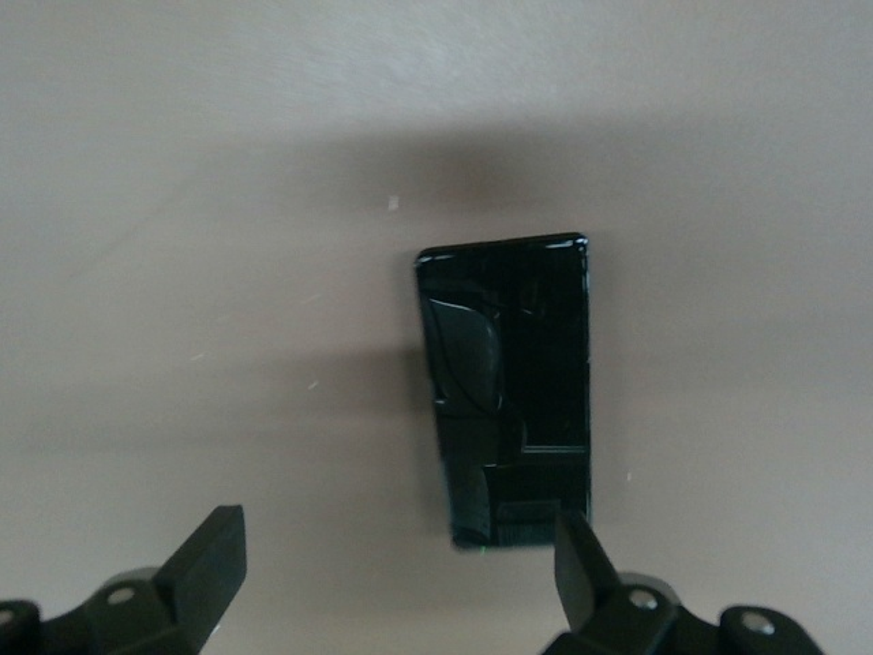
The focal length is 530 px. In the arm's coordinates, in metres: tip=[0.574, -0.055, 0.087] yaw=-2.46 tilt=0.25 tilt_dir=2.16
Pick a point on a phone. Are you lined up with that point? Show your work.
Phone: pixel (505, 303)
Going straight down, the gripper lands at: (419, 388)
Error right in the image: about 0.037 m
Error up in the image: about 0.044 m
Image right, in the arm's axes = (cos(yaw), sin(yaw)) = (cos(-2.46), sin(-2.46)) = (-0.777, -0.630)
Image up, in the arm's axes = (-sin(yaw), cos(yaw)) = (0.630, -0.777)
Move = error right * image right + error up * image up = 0.037 * (-0.777, -0.630) + 0.044 * (0.630, -0.777) = (-0.001, -0.057) m
Goal = tip + move = (0.574, -0.055) + (-0.001, -0.057) = (0.573, -0.112) m
Length of the move = sqrt((-0.001)^2 + (-0.057)^2) = 0.057 m
Lined up (within 0.02 m)? 0.057 >= 0.02, so no
